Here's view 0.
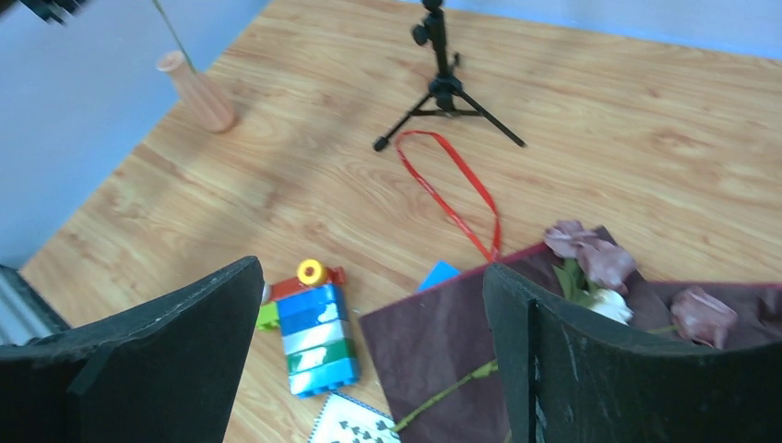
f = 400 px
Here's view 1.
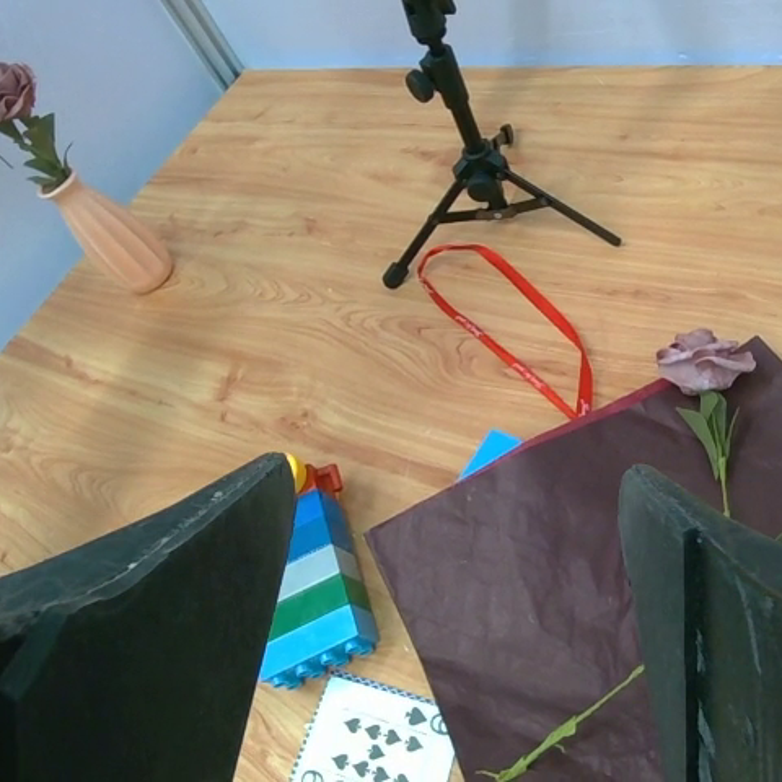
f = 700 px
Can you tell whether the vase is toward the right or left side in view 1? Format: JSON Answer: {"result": "left"}
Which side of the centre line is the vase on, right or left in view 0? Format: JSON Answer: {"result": "left"}
